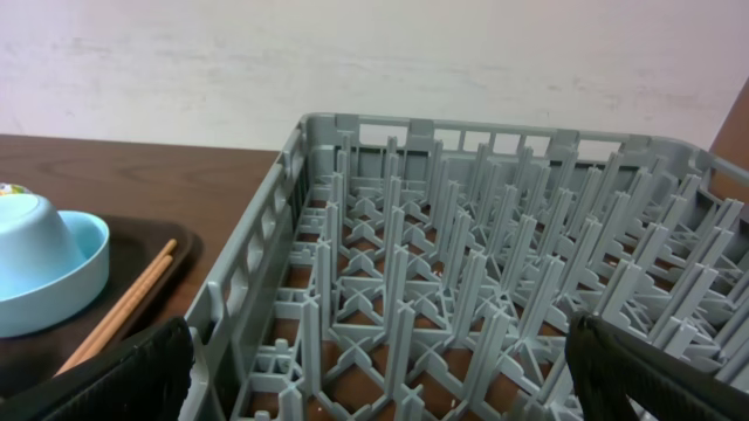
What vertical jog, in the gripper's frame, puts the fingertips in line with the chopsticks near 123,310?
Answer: 5.0 inches down
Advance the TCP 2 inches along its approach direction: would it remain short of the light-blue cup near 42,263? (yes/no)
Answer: Yes
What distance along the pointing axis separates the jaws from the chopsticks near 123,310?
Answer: 6.5 inches
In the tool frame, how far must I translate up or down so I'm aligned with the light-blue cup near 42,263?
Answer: 3.1 inches down
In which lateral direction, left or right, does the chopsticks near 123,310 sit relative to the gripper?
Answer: Left
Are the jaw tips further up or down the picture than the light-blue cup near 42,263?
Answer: Down
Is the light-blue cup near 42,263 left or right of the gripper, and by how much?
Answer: 9.4 inches to the left
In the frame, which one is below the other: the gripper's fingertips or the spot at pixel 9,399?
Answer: The spot at pixel 9,399
